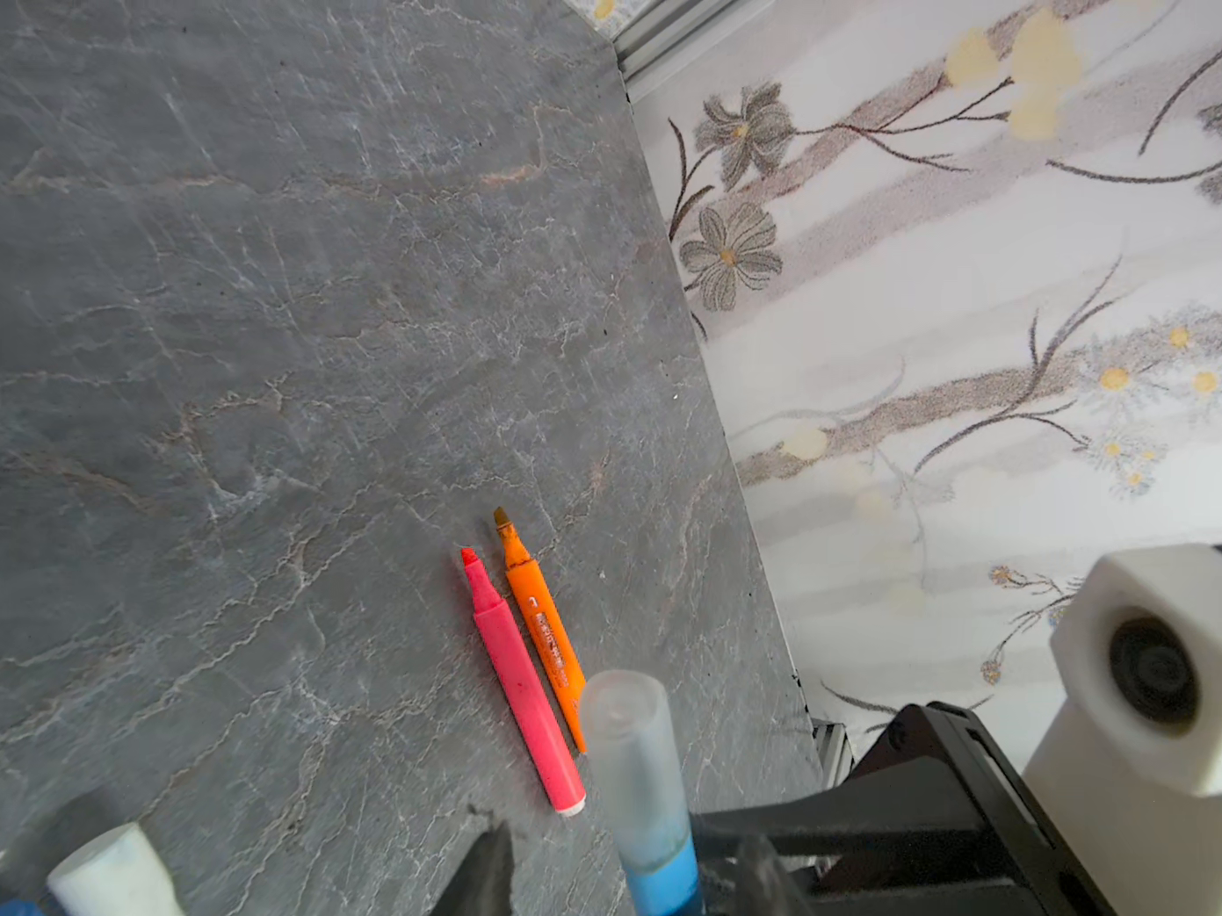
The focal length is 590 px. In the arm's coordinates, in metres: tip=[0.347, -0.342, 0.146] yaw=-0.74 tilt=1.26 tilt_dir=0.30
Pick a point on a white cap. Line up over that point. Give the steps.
White cap: at (111, 883)
Spot straight below the gripper: (215, 857)
Offset right in the image: about -0.027 m
Offset up in the image: about -0.004 m
Image right, in the arm's axes = (cos(yaw), sin(yaw)) = (cos(-0.74), sin(-0.74)) = (0.738, -0.674)
Image up, in the arm's axes = (-sin(yaw), cos(yaw)) = (0.674, 0.738)
Move = offset right * image right + offset up * image up = -0.027 * (0.738, -0.674) + (-0.004) * (0.674, 0.738) = (-0.023, 0.015) m
Goal = tip + move = (0.347, -0.342) + (-0.023, 0.015) = (0.324, -0.327) m
Length of the move = sqrt((-0.023)^2 + 0.015^2) = 0.027 m
Already lined up (within 0.02 m)? 0.027 >= 0.02, so no
